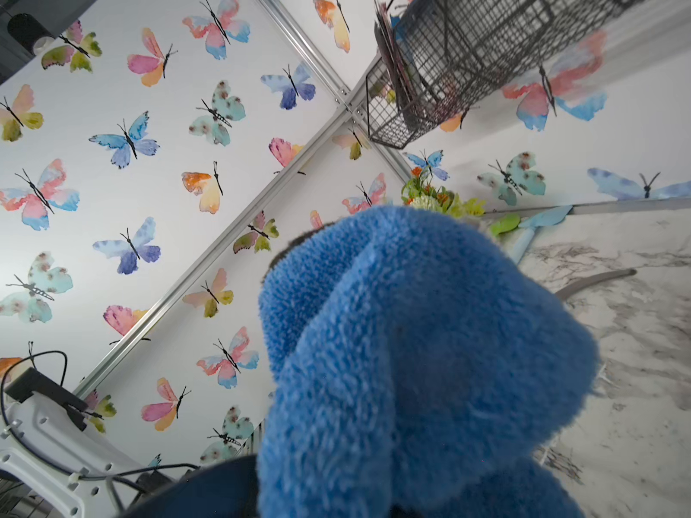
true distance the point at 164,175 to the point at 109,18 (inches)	13
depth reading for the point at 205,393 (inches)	29
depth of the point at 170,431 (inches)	28
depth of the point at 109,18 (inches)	25
